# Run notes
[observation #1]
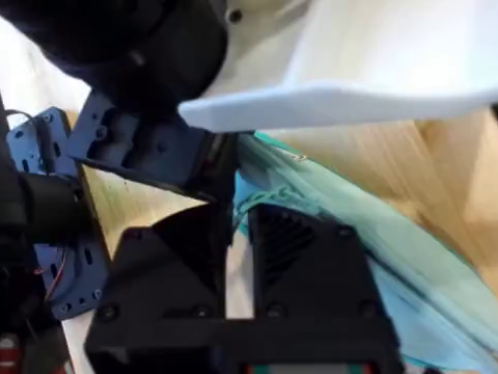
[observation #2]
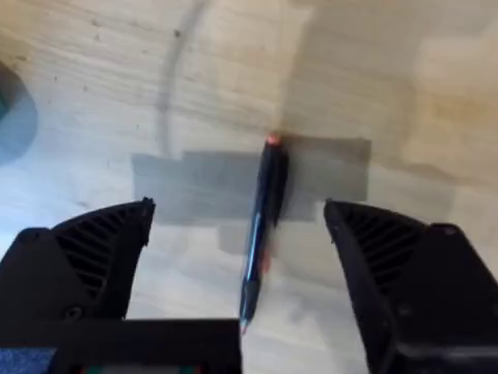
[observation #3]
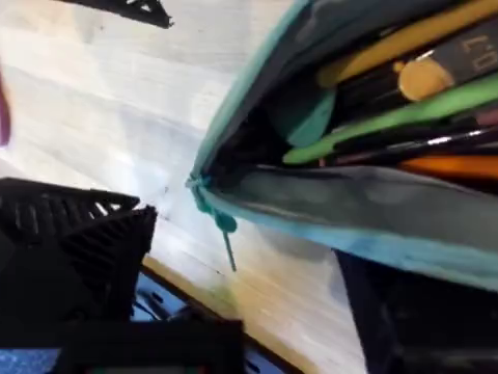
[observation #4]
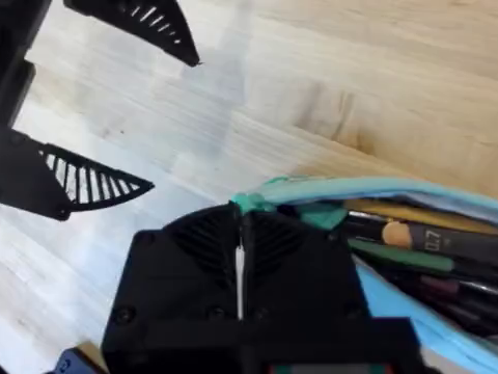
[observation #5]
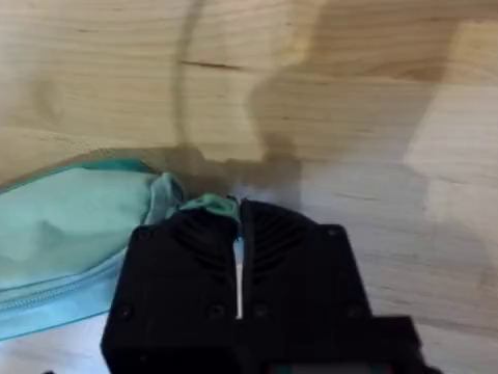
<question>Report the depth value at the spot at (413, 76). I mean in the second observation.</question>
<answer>Seen from the camera, the spot at (413, 76) lies at a depth of 19.9 cm.</answer>
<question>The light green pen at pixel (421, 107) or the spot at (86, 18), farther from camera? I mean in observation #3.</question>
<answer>For the light green pen at pixel (421, 107) versus the spot at (86, 18), the deeper object is the spot at (86, 18).</answer>
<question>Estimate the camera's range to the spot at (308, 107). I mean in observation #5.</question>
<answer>The camera sees the spot at (308, 107) at a depth of 19.1 cm.</answer>
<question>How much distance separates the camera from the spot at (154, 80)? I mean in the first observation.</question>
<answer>Along the camera's viewing axis, the spot at (154, 80) is 15.2 cm out.</answer>
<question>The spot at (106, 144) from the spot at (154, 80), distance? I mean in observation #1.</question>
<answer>The straight-line distance between the spot at (106, 144) and the spot at (154, 80) is 4.8 cm.</answer>
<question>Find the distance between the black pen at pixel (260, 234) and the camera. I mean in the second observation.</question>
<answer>The estimated depth of the black pen at pixel (260, 234) from the camera is 23.9 cm.</answer>
